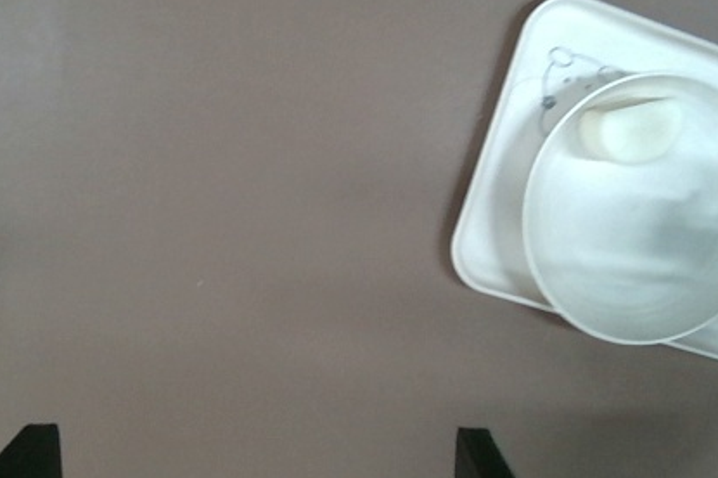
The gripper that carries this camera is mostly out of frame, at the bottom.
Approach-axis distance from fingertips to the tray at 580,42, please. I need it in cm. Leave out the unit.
33.1
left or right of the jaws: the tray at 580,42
right
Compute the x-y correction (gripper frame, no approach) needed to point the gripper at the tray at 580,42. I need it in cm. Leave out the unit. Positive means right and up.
21.2, 15.7
